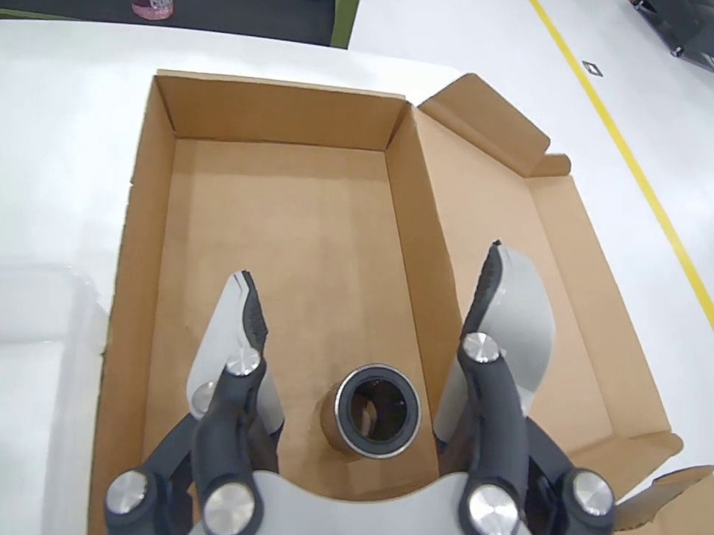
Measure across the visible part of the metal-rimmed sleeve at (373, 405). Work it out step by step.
True size ≈ 5.0 cm
Edges: (358, 454), (386, 365)
Size in the image = √((386 - 358)² + (454 - 365)²) = 93 px
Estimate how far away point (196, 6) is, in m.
0.667
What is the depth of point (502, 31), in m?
1.816
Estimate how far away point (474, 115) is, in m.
0.341
